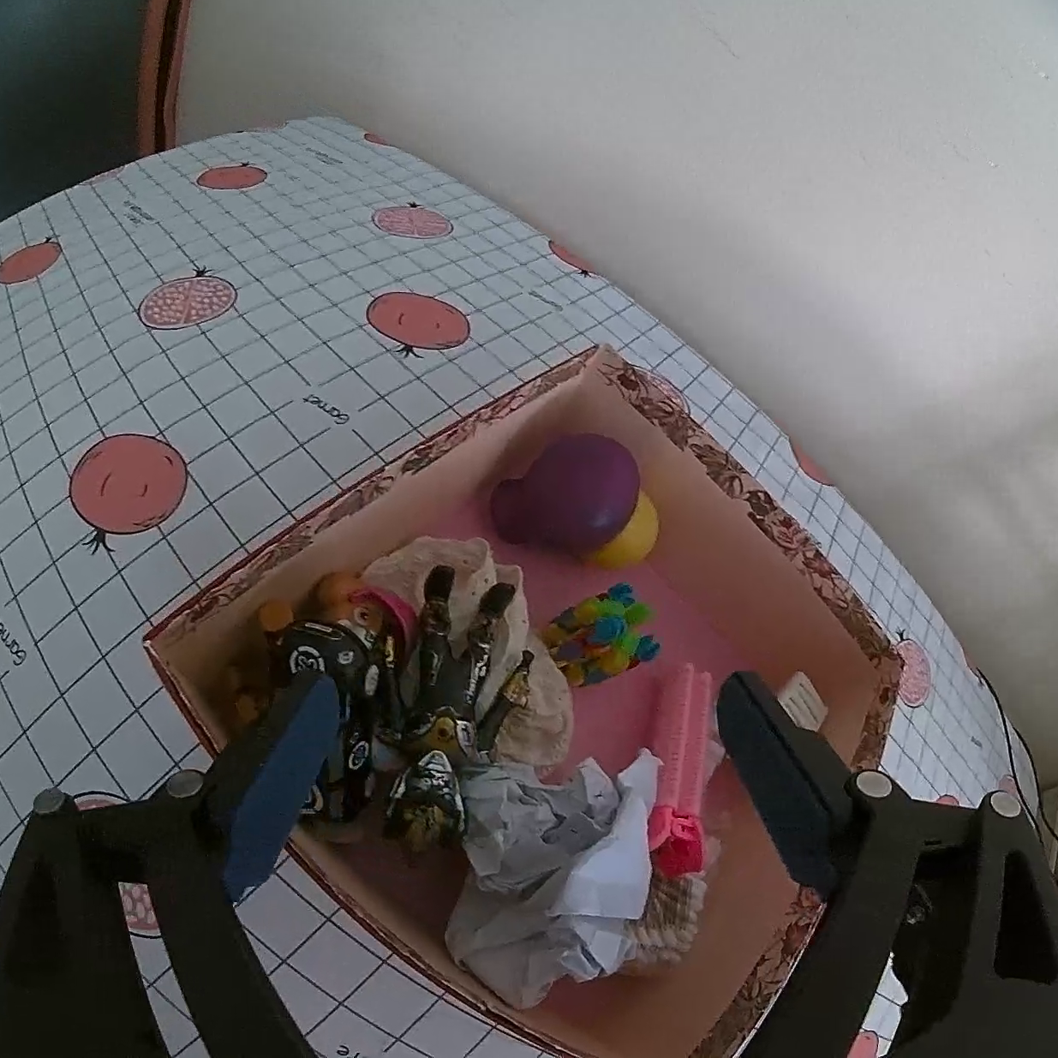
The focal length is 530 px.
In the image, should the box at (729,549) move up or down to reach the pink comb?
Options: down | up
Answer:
down
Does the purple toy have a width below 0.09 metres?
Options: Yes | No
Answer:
Yes
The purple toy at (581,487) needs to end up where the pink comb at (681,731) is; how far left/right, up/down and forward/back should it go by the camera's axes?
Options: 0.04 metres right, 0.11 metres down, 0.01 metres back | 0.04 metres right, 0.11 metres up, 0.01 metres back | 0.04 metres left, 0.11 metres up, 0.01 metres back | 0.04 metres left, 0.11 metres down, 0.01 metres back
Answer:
0.04 metres right, 0.11 metres down, 0.01 metres back
